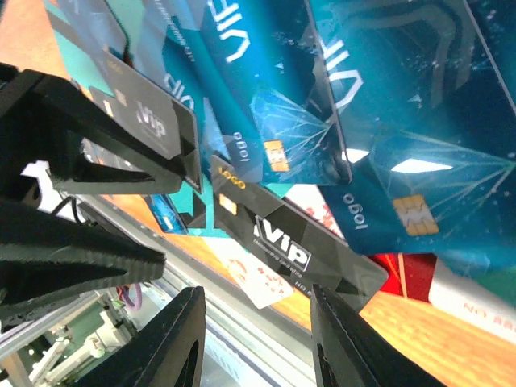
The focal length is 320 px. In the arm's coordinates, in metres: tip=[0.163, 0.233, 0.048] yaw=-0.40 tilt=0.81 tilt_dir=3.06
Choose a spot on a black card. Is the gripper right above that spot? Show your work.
Black card: pixel (303, 251)
Where the gripper would land: (330, 238)
Gap right in the picture: about -0.011 m
Gap up in the picture: about -0.018 m
Picture right, in the arm's axes = (cos(yaw), sin(yaw)) = (cos(-0.40), sin(-0.40)) = (0.921, -0.389)
Picture up, in the arm's axes = (-sin(yaw), cos(yaw)) = (0.389, 0.921)
Move = gap right * picture right + gap up * picture up = -0.011 * (0.921, -0.389) + (-0.018) * (0.389, 0.921) = (-0.017, -0.012) m
New position = tip + move = (0.163, 0.233) + (-0.017, -0.012) = (0.146, 0.221) m
Distance to move = sqrt((-0.017)^2 + (-0.012)^2) = 0.021 m
Lined up (within 0.02 m)? 0.021 >= 0.02, so no
